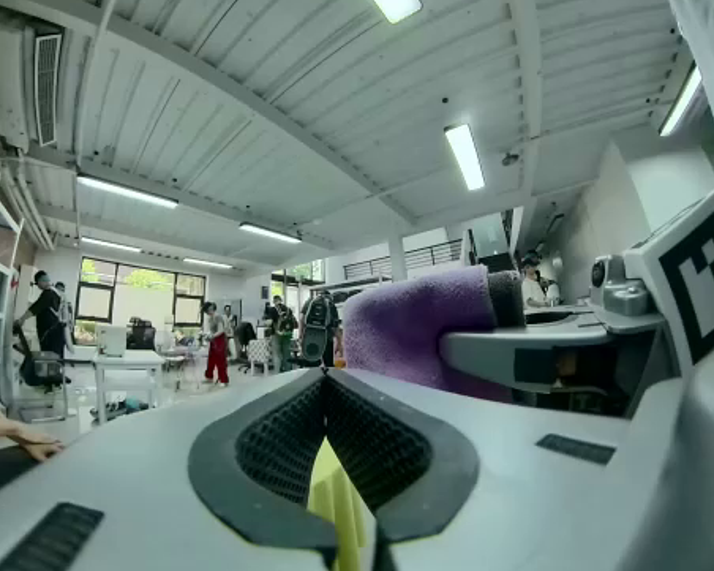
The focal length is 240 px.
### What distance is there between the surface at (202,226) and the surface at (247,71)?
approximately 338.5 cm

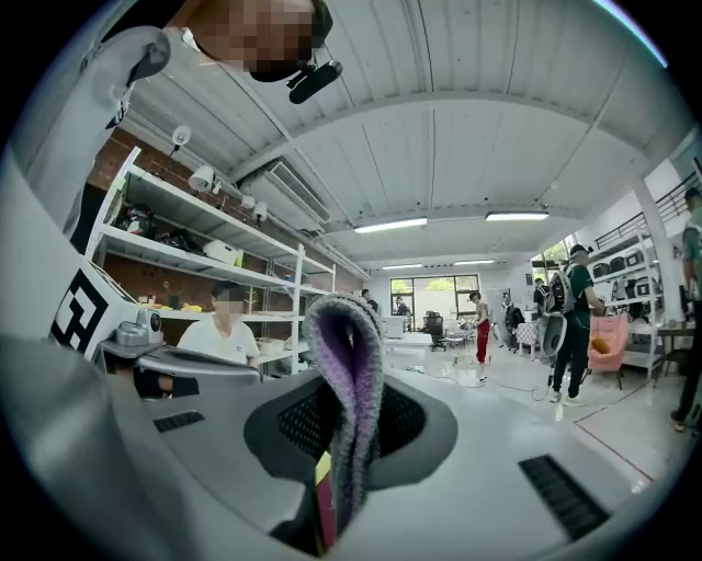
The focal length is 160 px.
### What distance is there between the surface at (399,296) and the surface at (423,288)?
approximately 94.0 cm

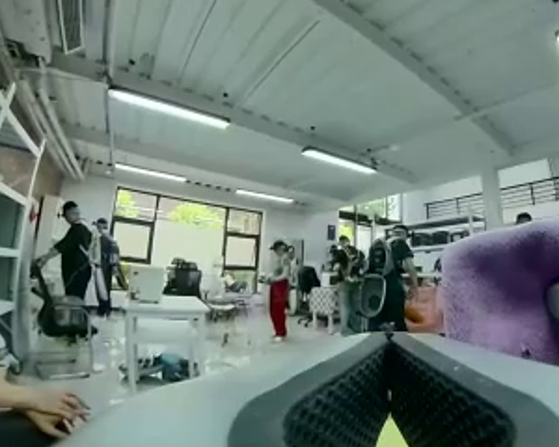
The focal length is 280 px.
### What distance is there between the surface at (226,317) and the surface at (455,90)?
approximately 589.6 cm

